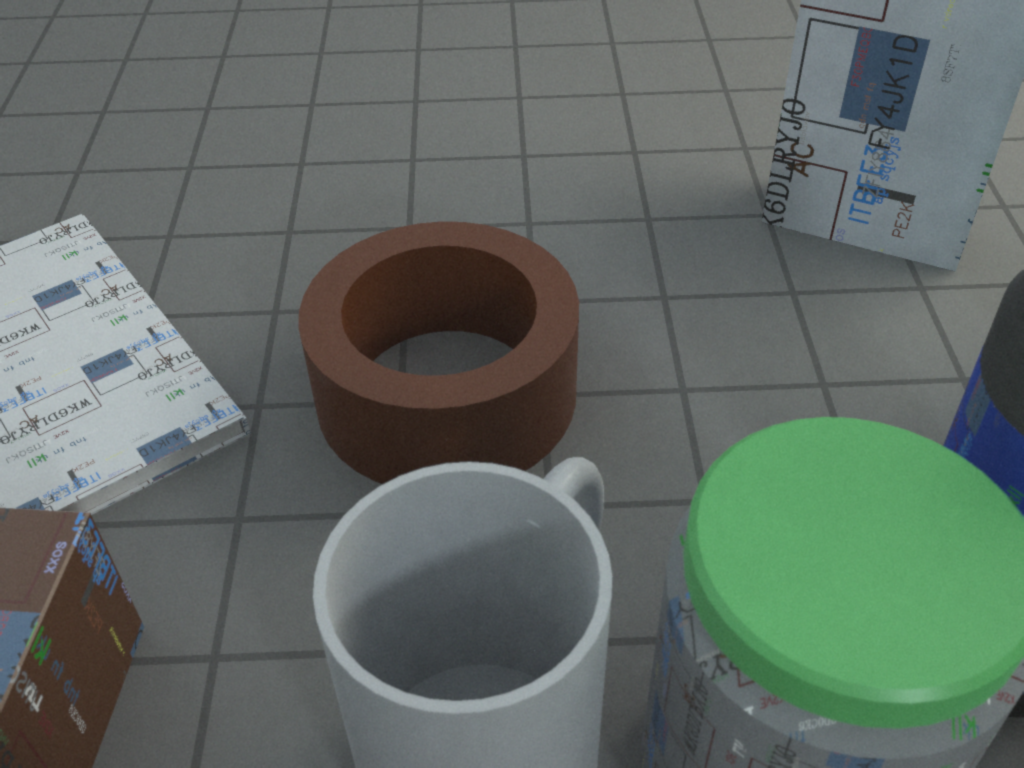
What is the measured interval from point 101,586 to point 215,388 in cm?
12.0

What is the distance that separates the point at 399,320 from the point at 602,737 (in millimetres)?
202

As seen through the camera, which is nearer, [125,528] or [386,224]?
[125,528]

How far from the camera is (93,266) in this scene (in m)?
0.50

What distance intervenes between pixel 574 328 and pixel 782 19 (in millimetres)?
368

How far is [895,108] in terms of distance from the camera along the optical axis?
1.529ft

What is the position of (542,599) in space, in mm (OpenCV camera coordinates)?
(9, 64, 323)

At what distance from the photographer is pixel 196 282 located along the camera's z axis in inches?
20.10

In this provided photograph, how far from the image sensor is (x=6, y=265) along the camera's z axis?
0.51 m

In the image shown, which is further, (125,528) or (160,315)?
(160,315)

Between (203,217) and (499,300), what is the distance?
0.18 m

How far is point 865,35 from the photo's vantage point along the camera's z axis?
451 millimetres

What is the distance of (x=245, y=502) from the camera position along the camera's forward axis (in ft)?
1.37

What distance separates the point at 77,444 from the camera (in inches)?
16.77

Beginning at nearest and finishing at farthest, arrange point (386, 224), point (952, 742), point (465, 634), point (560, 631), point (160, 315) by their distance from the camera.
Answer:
point (952, 742), point (560, 631), point (465, 634), point (160, 315), point (386, 224)

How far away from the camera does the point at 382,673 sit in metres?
0.33

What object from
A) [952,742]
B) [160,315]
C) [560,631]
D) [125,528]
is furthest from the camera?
[160,315]

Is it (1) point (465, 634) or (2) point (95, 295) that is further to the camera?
(2) point (95, 295)

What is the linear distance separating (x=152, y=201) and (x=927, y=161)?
0.37m

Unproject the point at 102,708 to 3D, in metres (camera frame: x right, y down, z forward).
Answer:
(-0.131, 0.104, 0.348)

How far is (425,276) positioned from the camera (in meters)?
0.46

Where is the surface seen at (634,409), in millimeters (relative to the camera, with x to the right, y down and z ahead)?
(50, 10, 448)

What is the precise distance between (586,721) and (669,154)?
1.213 ft
